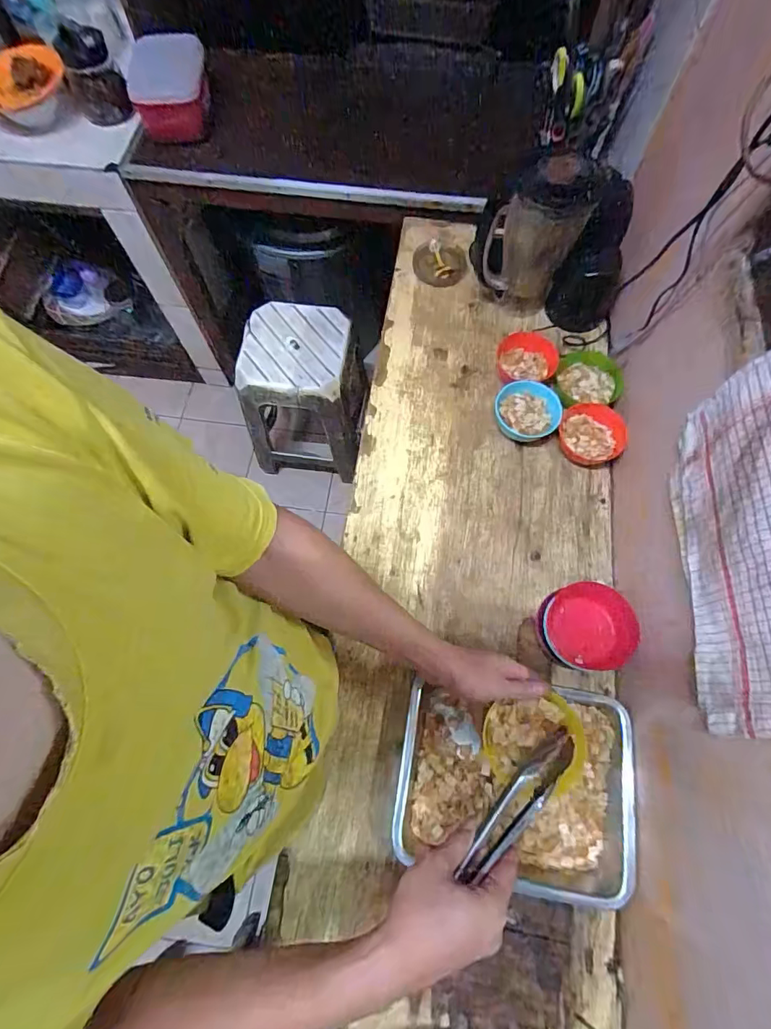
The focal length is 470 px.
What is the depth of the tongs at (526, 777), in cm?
46.4
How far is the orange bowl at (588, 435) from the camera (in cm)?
81.4
